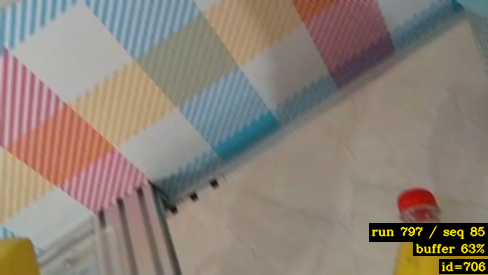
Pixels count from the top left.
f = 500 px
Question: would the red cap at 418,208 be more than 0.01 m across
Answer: yes

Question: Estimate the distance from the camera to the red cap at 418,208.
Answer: approximately 0.396 m

